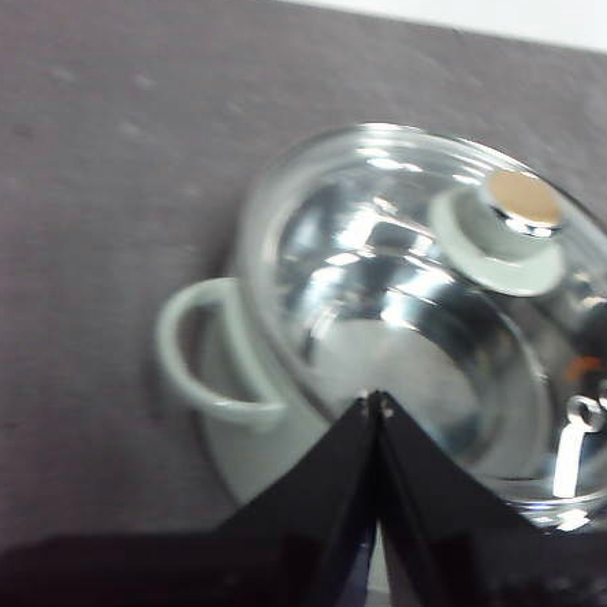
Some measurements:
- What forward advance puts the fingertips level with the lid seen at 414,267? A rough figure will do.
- Something like 0.27 m.
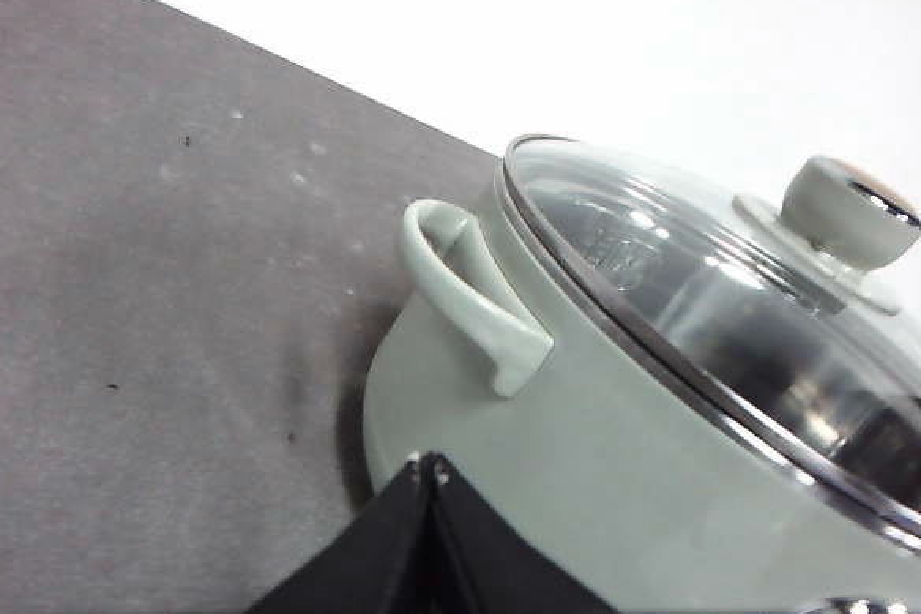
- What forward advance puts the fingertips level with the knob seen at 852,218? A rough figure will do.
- Something like 0.13 m.
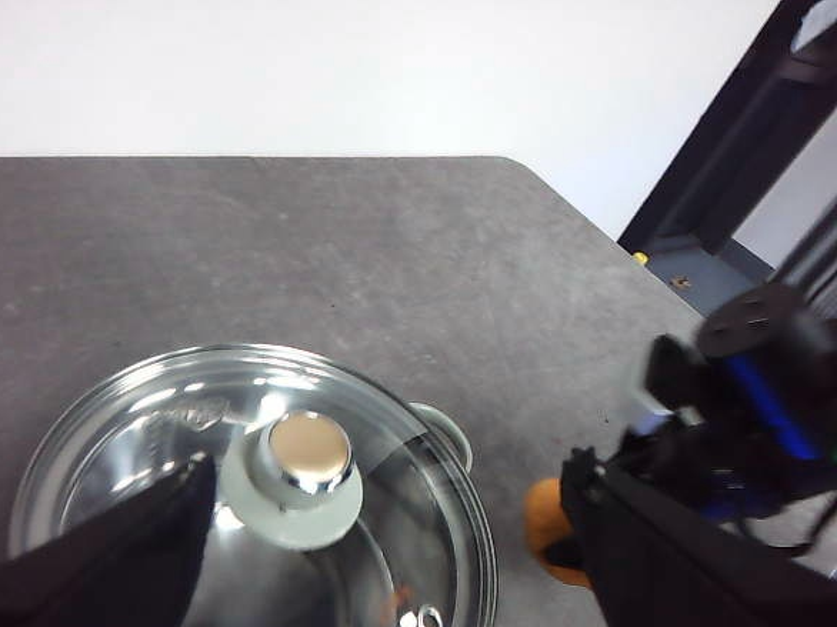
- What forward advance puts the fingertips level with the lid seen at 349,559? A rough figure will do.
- Something like 0.26 m.
